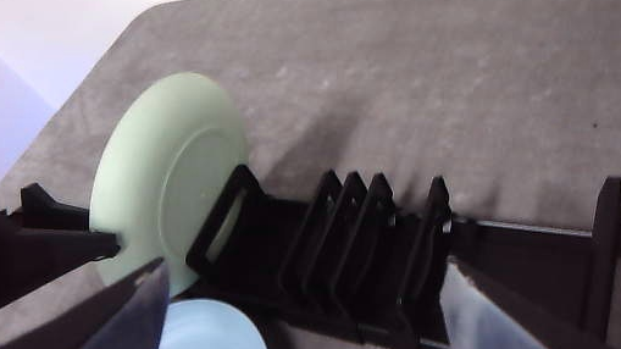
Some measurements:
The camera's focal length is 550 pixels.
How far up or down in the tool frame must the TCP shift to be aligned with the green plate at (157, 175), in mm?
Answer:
86 millimeters down.
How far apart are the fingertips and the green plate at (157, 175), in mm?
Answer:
306 millimeters.
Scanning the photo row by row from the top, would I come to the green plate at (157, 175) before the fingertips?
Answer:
Yes.
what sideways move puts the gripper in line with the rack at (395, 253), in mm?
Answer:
74 millimeters to the right.
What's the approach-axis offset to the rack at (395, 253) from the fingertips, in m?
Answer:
0.280 meters.
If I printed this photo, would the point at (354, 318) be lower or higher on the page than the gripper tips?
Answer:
Lower.
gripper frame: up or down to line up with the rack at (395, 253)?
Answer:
Down.
